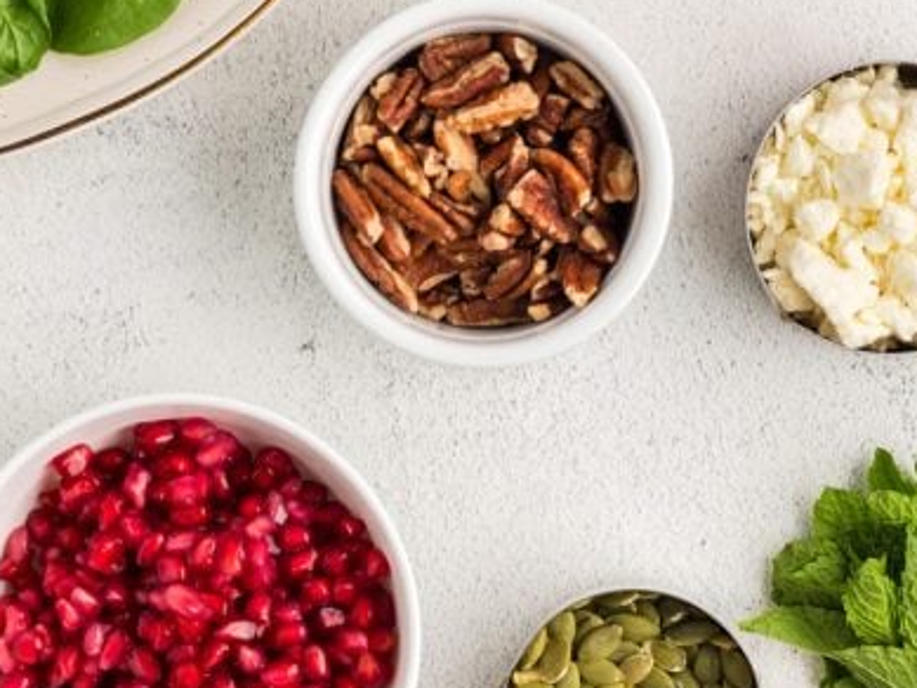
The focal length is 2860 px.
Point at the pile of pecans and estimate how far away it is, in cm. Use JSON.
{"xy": [484, 182], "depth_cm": 71.5}
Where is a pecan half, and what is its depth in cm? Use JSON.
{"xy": [406, 203], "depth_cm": 70.8}
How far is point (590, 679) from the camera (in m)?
0.72
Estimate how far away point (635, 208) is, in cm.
70.5
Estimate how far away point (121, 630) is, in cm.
70.4
